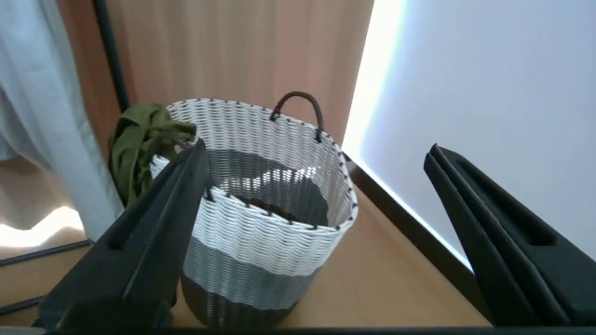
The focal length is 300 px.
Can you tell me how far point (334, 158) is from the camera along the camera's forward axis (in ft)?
2.061

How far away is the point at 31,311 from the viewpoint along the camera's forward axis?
0.699 metres
